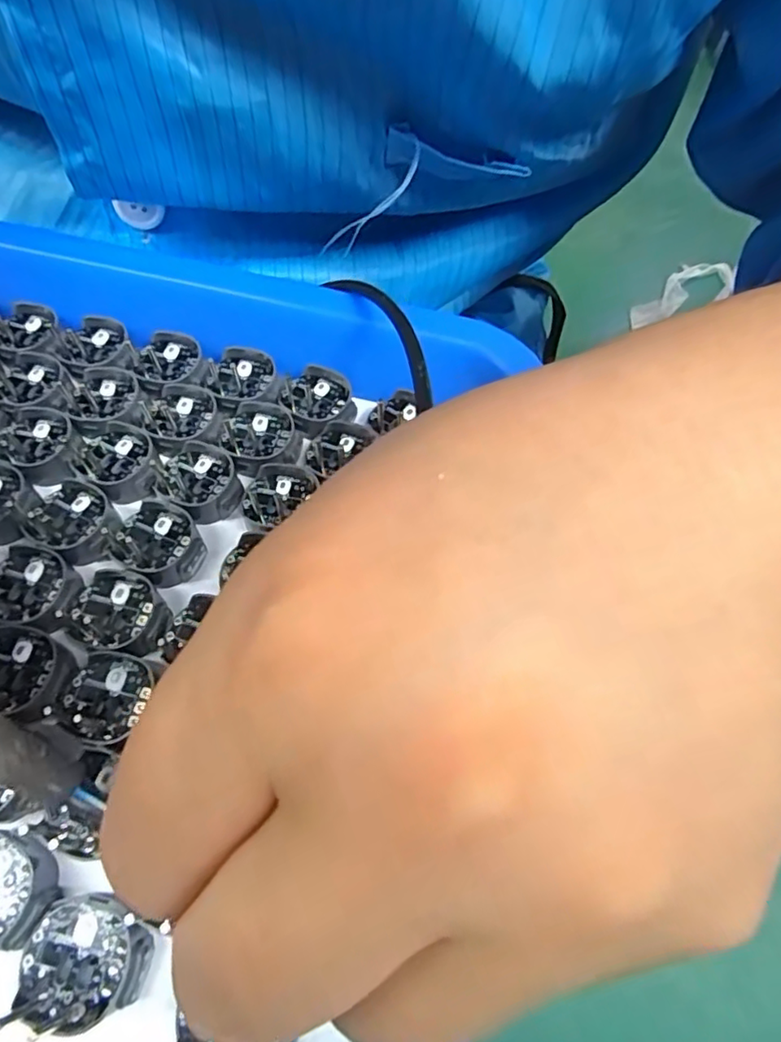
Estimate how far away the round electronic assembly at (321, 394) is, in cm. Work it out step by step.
Edges: (280, 395), (351, 395)
True size ≈ 2.7 cm
Size in the image = 351 - 280 = 71 px
Focal length ≈ 590 px
Depth = focal length * true size / size in the image = 590 * 2.7 / 71 = 22.4 cm
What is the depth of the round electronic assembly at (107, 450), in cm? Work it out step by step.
Edges: (72, 461), (152, 461)
True size ≈ 2.9 cm
Size in the image = 152 - 72 = 80 px
Depth = focal length * true size / size in the image = 590 * 2.9 / 80 = 21.4 cm
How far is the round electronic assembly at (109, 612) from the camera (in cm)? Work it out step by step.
Edges: (67, 620), (164, 620)
True size ≈ 3.0 cm
Size in the image = 164 - 67 = 97 px
Depth = focal length * true size / size in the image = 590 * 3.0 / 97 = 18.2 cm
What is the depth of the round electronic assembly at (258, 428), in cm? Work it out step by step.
Edges: (221, 433), (295, 432)
True size ≈ 2.8 cm
Size in the image = sqrt((295 - 221)^2 + (433 - 432)^2) = 74 px
Depth = focal length * true size / size in the image = 590 * 2.8 / 74 = 22.3 cm
